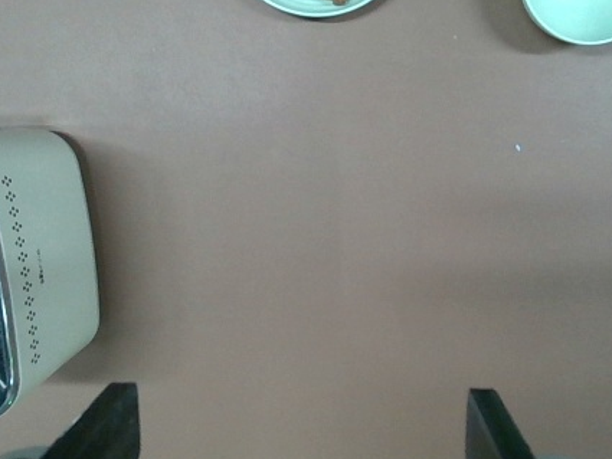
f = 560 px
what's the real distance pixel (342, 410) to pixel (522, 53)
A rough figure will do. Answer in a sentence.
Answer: As the crow flies, pixel (342, 410) to pixel (522, 53) is 44 centimetres.
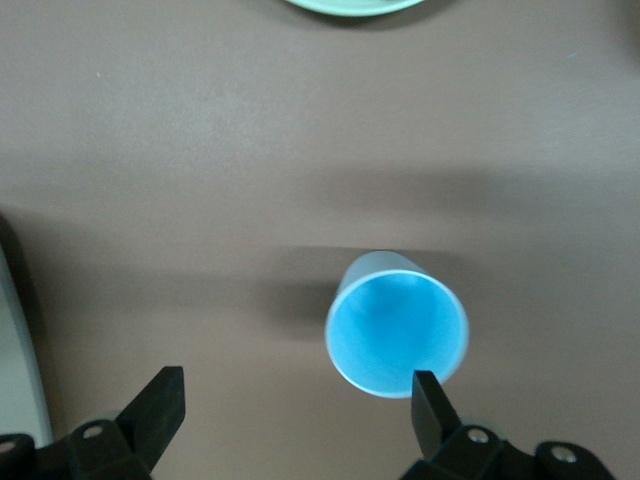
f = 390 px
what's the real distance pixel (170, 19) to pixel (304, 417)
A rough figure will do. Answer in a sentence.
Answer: As the crow flies, pixel (170, 19) to pixel (304, 417) is 31 centimetres.
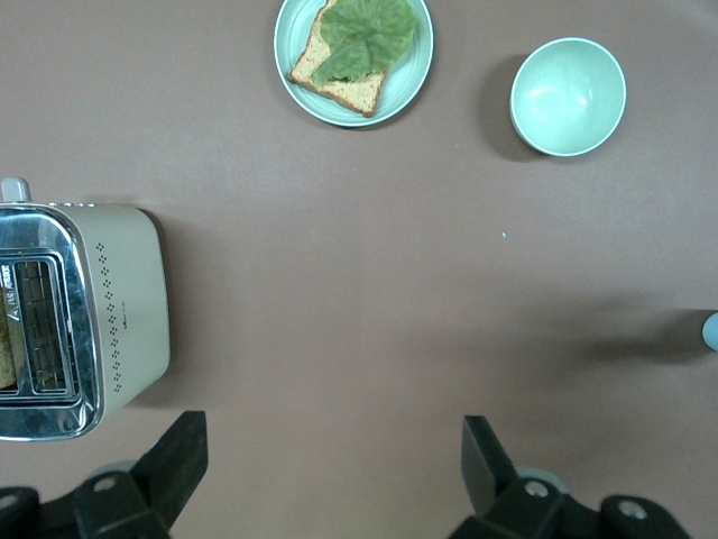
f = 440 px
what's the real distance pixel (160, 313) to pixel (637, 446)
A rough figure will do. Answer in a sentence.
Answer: As the crow flies, pixel (160, 313) to pixel (637, 446) is 70 centimetres.
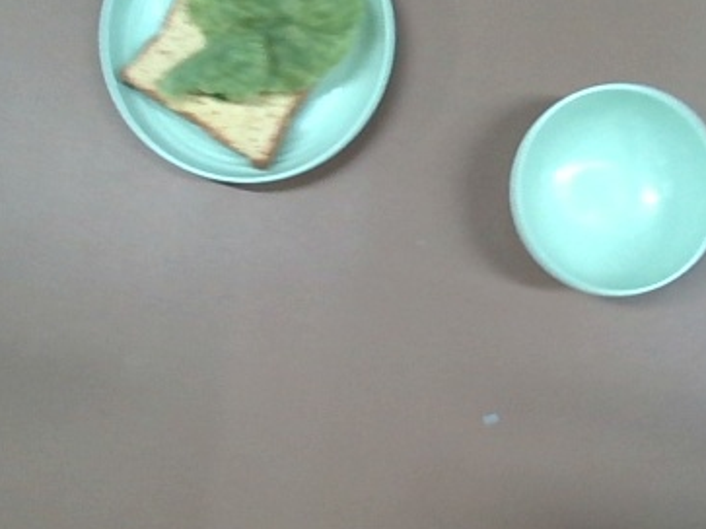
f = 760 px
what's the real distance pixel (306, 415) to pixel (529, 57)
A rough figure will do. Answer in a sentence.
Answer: As the crow flies, pixel (306, 415) to pixel (529, 57) is 30 centimetres.
